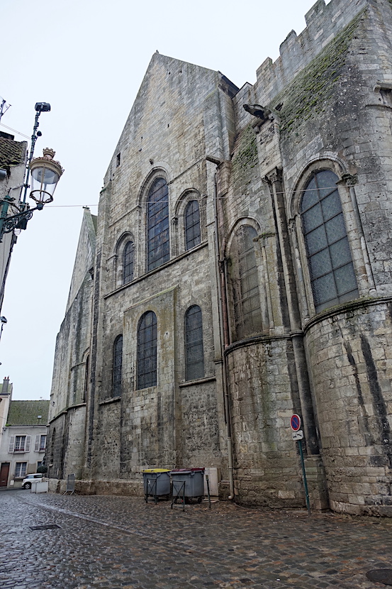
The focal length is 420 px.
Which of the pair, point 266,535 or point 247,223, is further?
point 247,223

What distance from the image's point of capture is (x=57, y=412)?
80.5ft

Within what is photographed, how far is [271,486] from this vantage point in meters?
9.02

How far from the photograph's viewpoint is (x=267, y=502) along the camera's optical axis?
29.5ft

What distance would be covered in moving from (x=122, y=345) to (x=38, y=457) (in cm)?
2644

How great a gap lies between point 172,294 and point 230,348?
14.1 feet

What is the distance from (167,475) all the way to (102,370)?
7047 mm

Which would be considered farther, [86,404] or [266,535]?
[86,404]

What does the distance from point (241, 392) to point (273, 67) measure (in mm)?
10574

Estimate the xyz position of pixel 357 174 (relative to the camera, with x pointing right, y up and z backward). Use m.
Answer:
(3.36, 2.48, -8.75)

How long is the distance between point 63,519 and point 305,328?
267 inches

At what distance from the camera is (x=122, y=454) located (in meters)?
14.6

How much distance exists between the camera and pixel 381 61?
9727 mm

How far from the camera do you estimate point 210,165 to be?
14555 millimetres

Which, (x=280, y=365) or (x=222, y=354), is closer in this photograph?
(x=280, y=365)

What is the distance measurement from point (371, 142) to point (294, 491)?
742cm

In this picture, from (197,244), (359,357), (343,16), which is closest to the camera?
(359,357)

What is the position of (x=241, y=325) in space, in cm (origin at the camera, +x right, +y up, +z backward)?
(125, -85, -1160)

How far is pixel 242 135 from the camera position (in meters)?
14.2

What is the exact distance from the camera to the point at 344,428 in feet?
25.2

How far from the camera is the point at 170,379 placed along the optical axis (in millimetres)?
13547

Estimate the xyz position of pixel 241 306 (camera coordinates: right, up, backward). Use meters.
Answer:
(1.26, -0.34, -11.71)

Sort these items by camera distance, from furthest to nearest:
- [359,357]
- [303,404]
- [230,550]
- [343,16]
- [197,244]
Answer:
1. [197,244]
2. [343,16]
3. [303,404]
4. [359,357]
5. [230,550]
